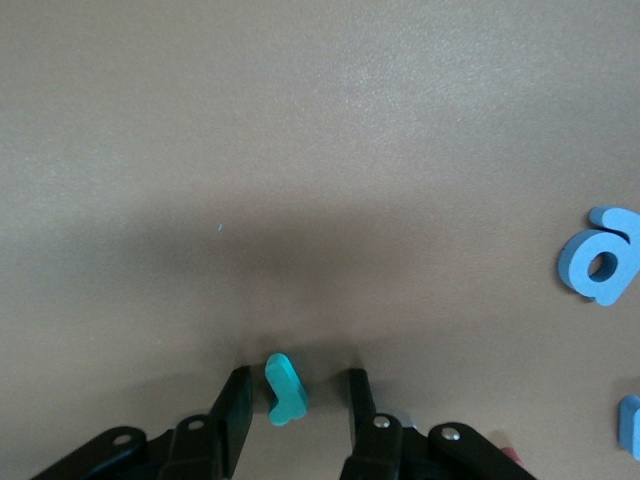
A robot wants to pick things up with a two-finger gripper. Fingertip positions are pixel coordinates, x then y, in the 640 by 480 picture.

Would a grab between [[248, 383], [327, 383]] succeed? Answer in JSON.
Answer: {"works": true}

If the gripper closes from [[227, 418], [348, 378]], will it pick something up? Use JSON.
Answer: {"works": true}

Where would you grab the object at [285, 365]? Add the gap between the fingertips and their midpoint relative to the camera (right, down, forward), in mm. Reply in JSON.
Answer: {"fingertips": [[257, 306], [312, 456]], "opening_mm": 70, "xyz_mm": [-15, 56, 154]}

